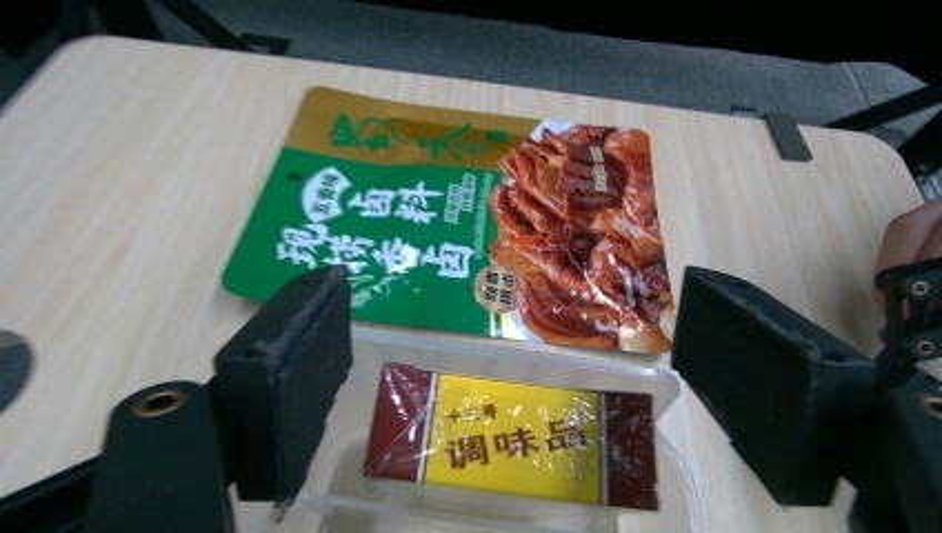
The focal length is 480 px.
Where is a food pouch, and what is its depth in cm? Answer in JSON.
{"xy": [525, 438], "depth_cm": 9.9}
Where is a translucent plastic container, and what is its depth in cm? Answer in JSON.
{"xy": [332, 500], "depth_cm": 18.8}
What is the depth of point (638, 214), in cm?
29.0
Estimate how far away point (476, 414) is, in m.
0.10
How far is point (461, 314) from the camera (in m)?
0.24
